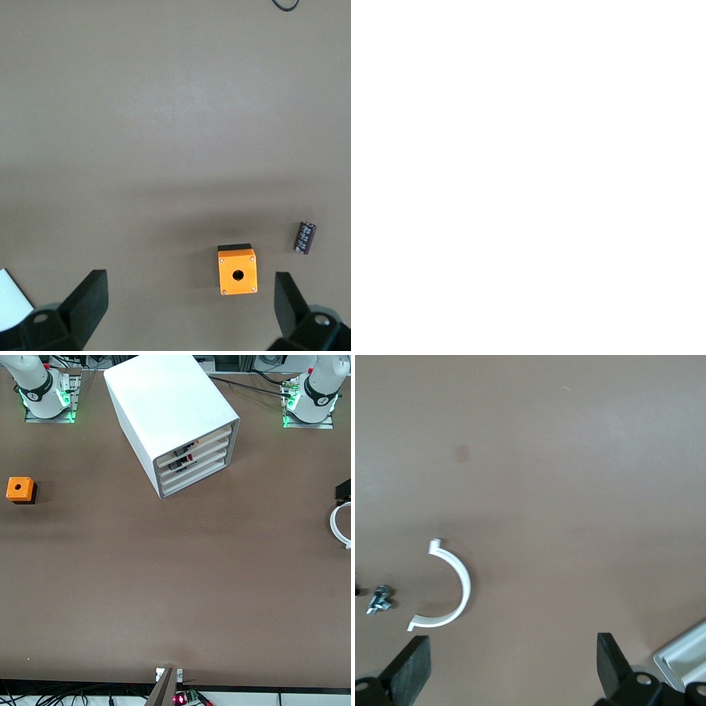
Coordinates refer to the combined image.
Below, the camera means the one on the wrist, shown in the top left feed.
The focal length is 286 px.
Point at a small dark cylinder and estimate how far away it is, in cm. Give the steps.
Pixel: (304, 238)
Opposite edges: (300, 253), (308, 223)
Size in the image = √((308 − 300)² + (253 − 223)²) = 31 px
Actual size ≈ 6.4 cm
Distance = focal length × actual size ÷ size in the image = 286 × 6.4 ÷ 31 = 59.0 cm
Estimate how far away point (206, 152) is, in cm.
58.0
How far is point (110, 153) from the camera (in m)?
0.58
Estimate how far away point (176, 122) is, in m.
0.57
